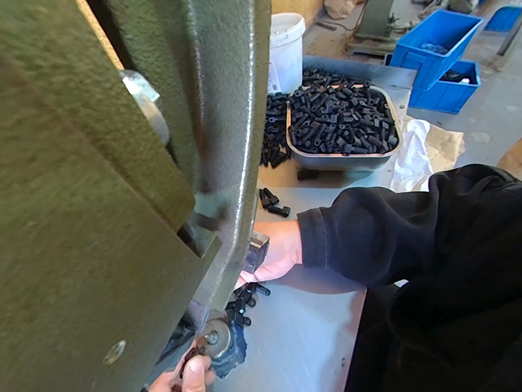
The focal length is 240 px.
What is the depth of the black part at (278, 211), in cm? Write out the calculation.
Edges: (268, 207), (289, 214)
Physical size ≈ 3.6 cm
Size in pixels = √((289 - 268)² + (214 - 207)²) = 22 px
Distance = focal length × physical size / size in pixels = 240 × 3.6 / 22 = 39.3 cm
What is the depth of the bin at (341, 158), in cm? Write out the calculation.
Edges: (286, 128), (401, 128)
Physical size ≈ 20.7 cm
Size in pixels = 401 - 286 = 115 px
Distance = focal length × physical size / size in pixels = 240 × 20.7 / 115 = 43.2 cm
